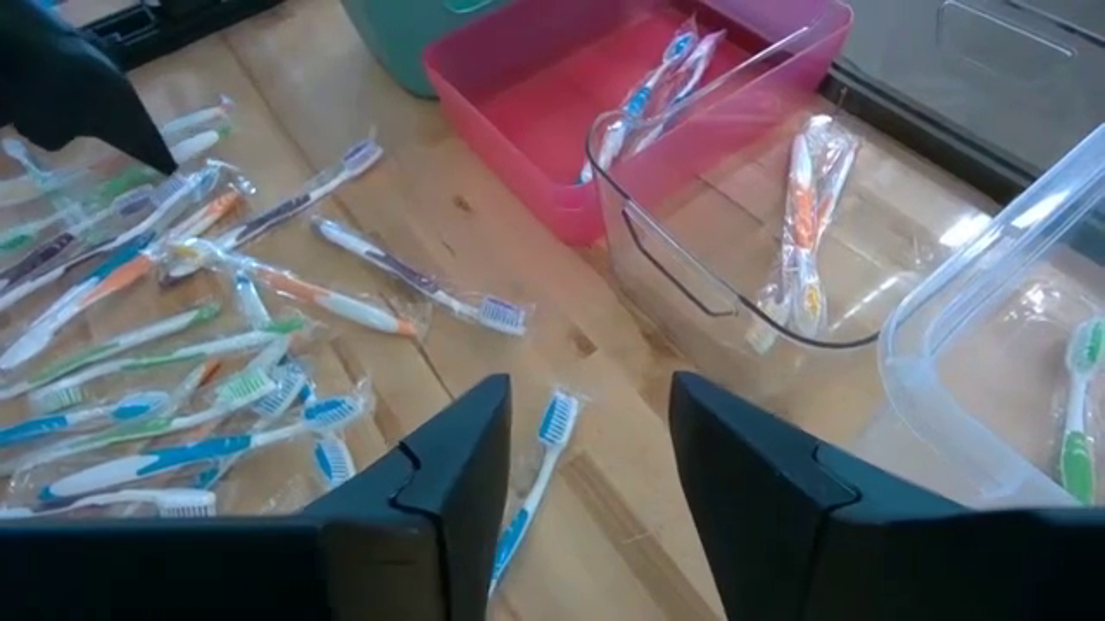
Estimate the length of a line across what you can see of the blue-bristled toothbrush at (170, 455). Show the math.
Real size ≈ 18.0 cm
Edges: (43, 488), (362, 406)
Apparent size = √((362 - 43)² + (488 - 406)²) = 329 px
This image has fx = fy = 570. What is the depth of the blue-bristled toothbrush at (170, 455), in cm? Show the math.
Distance from the camera = focal length · real size / apparent size = 570 · 18.0 / 329 = 31.2 cm
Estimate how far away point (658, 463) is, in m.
0.301
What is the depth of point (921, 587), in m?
0.047
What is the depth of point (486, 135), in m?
0.369
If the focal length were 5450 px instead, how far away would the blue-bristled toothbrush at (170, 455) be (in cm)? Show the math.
Distance from the camera = focal length · real size / apparent size = 5450 · 18.0 / 329 = 298.2 cm
